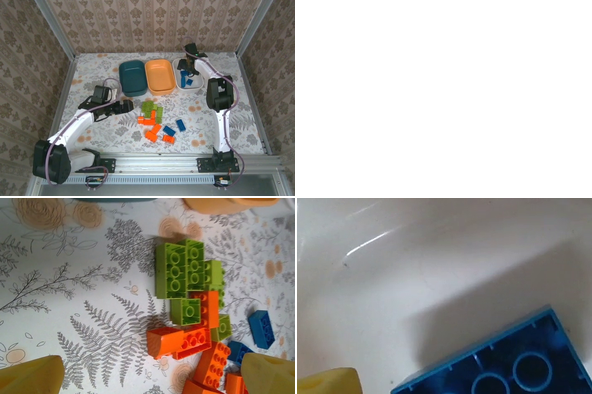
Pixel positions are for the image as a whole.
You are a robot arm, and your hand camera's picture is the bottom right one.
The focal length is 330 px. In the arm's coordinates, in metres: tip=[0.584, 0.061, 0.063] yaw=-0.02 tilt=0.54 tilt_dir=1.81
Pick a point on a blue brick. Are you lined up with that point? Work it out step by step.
Blue brick: at (495, 387)
Where the gripper would land: (504, 365)
Error right in the image ≈ -0.004 m
Error up in the image ≈ -0.008 m
Image right, in the arm's axes = (cos(yaw), sin(yaw)) = (cos(-0.02), sin(-0.02)) = (1.000, -0.020)
Image up, in the arm's axes = (-sin(yaw), cos(yaw)) = (0.020, 1.000)
Move = error right × image right + error up × image up = -0.004 × (1.000, -0.020) + (-0.008) × (0.020, 1.000) = (-0.004, -0.008) m
Target = tip + move = (0.584, 0.061) + (-0.004, -0.008) = (0.580, 0.053) m
Distance to move = √((-0.004)² + (-0.008)²) = 0.009 m
Lined up (within 0.02 m)? 0.009 < 0.02, so yes
